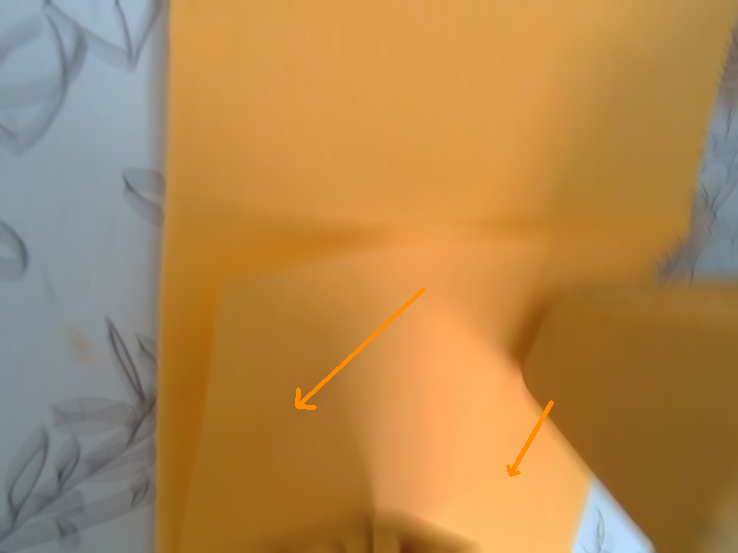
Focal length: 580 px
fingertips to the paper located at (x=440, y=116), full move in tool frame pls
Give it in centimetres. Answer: Should be 0.8 centimetres to the right, 6.5 centimetres up and 0.9 centimetres forward.
